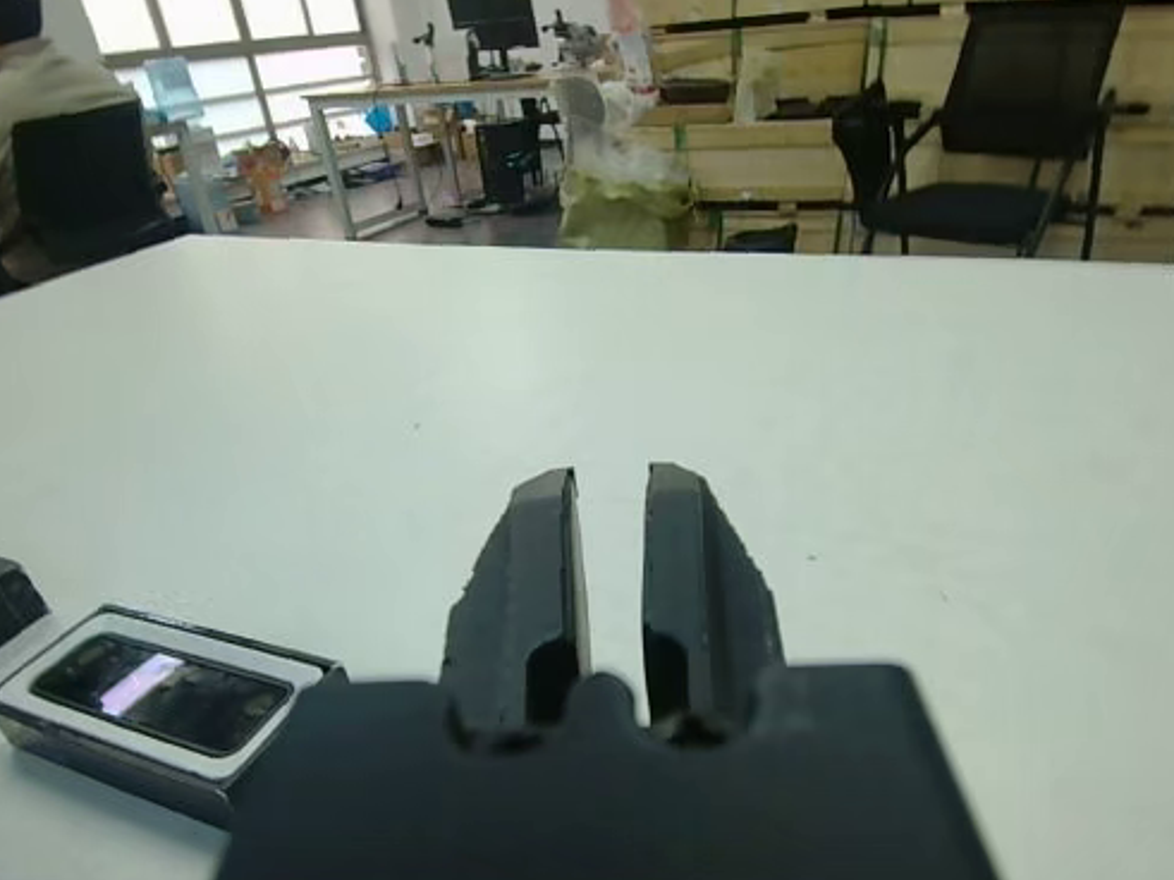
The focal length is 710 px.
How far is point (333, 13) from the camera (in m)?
4.361
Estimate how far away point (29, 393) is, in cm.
50.0
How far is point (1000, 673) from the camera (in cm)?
22.0
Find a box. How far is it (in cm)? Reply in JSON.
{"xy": [46, 730], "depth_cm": 20.7}
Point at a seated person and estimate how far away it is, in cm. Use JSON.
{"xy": [8, 104], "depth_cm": 164.9}
